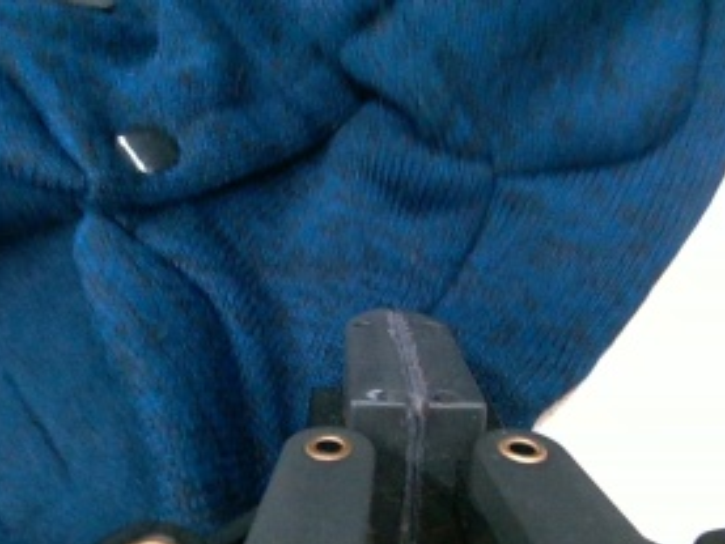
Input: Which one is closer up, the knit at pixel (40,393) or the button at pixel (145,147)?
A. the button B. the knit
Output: B
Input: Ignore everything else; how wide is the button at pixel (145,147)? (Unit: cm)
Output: 1.4 centimetres
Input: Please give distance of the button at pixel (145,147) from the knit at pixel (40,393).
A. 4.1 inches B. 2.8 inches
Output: B
